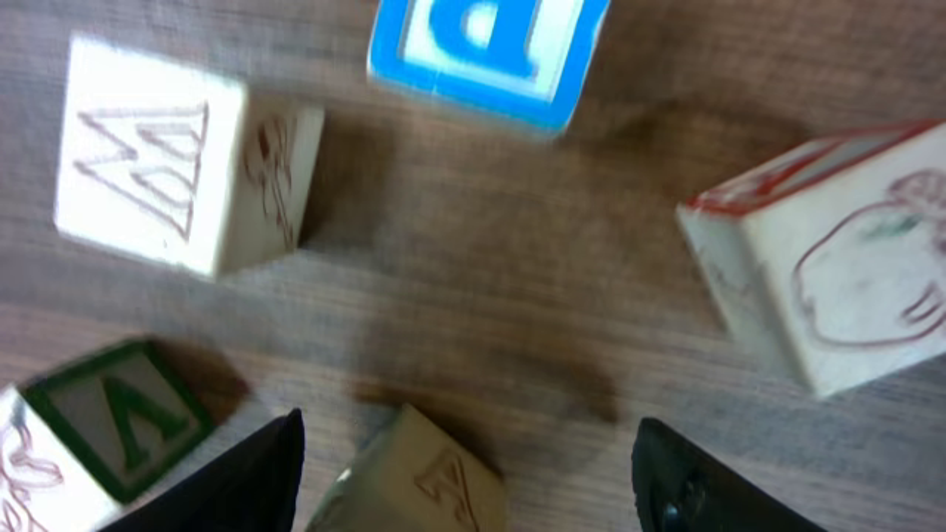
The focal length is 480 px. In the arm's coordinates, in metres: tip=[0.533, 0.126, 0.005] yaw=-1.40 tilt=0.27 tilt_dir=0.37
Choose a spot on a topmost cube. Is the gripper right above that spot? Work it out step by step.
Topmost cube: pixel (494, 53)
Spot straight below the gripper: (470, 413)
Gap right in the image: about 0.004 m
Gap up in the image: about 0.067 m
Image right, in the arm's axes = (cos(yaw), sin(yaw)) = (cos(-1.40), sin(-1.40)) = (0.170, -0.985)
Image up, in the arm's axes = (-sin(yaw), cos(yaw)) = (0.985, 0.170)
Move = gap right * image right + gap up * image up = 0.004 * (0.170, -0.985) + 0.067 * (0.985, 0.170) = (0.067, 0.007) m
Goal = tip + move = (0.533, 0.126) + (0.067, 0.007) = (0.600, 0.133) m
Length of the move = sqrt(0.067^2 + 0.007^2) = 0.067 m
Lined up (within 0.02 m)? 0.067 >= 0.02, so no
